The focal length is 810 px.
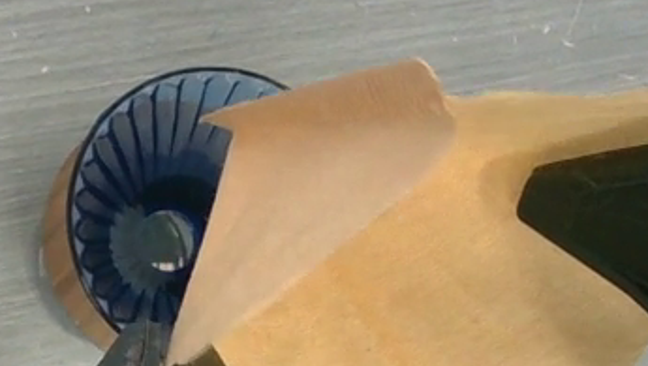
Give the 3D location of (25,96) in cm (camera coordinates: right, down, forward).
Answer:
(-15.8, -4.7, 41.5)

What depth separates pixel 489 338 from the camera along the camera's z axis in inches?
7.15

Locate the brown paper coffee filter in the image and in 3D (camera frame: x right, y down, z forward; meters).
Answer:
[410, 282], at (0.018, 0.022, 0.180)

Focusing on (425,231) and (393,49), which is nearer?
(425,231)

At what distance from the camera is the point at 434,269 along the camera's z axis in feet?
0.59

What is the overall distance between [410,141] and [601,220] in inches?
1.64

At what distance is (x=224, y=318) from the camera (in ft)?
0.42

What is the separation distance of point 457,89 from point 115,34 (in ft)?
0.70

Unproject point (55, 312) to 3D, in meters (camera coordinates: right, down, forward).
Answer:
(-0.140, 0.067, 0.404)

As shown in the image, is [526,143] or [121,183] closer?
[526,143]

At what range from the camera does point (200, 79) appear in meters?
0.25

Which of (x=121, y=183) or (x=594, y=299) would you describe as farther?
(x=121, y=183)

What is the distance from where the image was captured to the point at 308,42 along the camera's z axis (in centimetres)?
49.1

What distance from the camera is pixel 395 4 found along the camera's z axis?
52.0cm

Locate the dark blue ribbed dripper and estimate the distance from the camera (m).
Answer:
(145,199), 0.302 m

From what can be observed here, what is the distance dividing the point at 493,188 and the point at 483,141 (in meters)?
0.01

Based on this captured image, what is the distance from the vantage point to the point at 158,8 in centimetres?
45.5

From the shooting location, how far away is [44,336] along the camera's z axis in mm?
399

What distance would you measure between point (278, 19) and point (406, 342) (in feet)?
1.10
